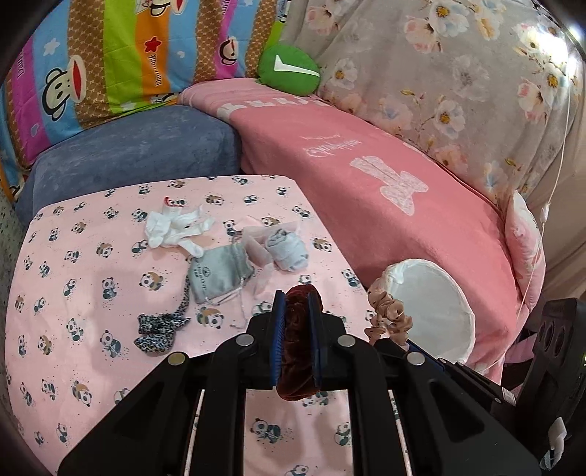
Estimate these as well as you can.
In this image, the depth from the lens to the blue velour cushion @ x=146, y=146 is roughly 0.495 m.
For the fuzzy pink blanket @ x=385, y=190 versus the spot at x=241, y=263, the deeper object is the fuzzy pink blanket @ x=385, y=190.
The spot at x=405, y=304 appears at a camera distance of 0.513 m.
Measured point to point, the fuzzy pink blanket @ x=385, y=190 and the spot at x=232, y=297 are 0.425 m apart.
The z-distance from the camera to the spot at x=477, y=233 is 0.557 m.
